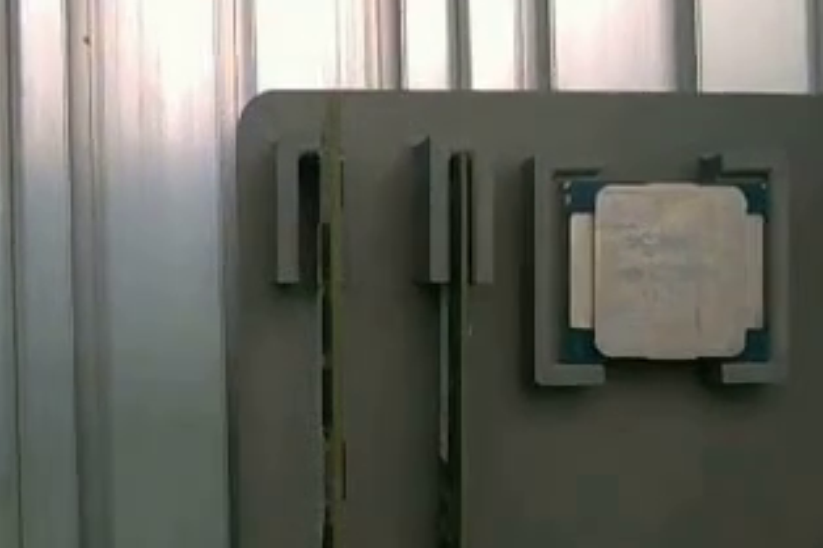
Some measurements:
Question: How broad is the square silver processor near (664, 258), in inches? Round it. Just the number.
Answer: 2

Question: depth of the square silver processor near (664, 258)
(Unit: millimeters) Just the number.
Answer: 253

